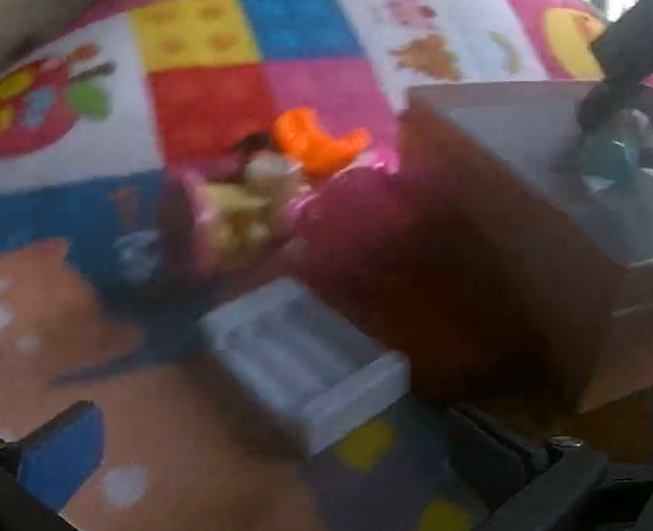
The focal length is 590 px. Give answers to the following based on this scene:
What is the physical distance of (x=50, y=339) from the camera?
0.244 m

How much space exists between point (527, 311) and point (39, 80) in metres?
0.387

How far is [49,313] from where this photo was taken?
260 mm

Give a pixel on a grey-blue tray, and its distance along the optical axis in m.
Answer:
(311, 358), 0.225 m

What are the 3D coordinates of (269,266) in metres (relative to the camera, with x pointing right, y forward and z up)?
(-0.026, 0.276, 0.000)

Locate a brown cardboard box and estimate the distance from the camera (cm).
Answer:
[524, 249], 23.0 cm

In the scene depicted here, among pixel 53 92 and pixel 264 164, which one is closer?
pixel 264 164

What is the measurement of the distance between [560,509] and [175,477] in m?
0.147

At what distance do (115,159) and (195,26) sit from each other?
0.519 ft

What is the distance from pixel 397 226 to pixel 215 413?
11.7cm

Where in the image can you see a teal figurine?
(614,145)

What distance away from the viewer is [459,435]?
0.133 meters

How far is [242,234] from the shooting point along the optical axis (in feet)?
0.894

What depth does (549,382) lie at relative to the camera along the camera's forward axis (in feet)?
0.736

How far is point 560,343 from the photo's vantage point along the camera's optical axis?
0.215 metres

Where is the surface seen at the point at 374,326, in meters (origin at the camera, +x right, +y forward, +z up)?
(0.019, 0.237, -0.024)

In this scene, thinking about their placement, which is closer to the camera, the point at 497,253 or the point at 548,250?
the point at 548,250

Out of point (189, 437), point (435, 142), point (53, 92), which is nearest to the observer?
point (189, 437)

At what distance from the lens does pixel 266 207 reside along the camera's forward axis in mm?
286

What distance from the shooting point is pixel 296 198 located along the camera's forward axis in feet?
0.958
